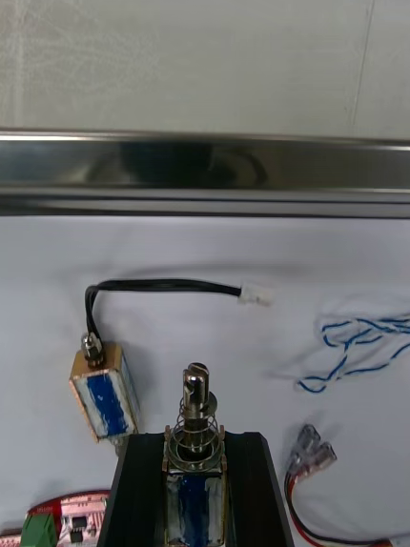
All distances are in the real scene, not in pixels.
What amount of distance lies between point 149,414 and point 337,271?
0.086 m

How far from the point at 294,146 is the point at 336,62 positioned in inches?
1.68

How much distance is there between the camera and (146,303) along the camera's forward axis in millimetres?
124

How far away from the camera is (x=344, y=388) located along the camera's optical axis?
0.145m

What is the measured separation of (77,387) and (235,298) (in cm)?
5.8

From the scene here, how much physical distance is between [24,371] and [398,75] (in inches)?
5.95

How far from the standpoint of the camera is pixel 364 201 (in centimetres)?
9.5

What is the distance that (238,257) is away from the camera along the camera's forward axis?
12.1 centimetres

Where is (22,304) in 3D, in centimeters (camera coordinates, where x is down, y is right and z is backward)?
(1.0, -5.9, -11.9)

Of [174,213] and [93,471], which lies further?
[93,471]

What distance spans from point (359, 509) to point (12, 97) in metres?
0.212

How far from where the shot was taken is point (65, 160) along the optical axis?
7.8 centimetres

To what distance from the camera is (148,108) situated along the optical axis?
104 mm

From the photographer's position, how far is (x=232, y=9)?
0.320 feet

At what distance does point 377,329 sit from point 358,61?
0.290 feet

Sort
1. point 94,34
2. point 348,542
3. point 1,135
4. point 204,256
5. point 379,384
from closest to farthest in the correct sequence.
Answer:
point 1,135 < point 94,34 < point 204,256 < point 379,384 < point 348,542

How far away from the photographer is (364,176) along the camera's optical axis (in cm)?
8.6

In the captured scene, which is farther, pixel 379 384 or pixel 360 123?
pixel 379 384

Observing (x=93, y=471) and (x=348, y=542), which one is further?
(x=348, y=542)

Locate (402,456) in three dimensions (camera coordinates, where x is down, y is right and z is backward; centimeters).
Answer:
(7.9, 8.5, -16.3)

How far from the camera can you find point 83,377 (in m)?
0.116

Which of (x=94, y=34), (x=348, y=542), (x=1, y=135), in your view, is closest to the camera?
(x=1, y=135)

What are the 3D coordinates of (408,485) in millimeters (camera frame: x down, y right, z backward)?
(95, 92, -170)
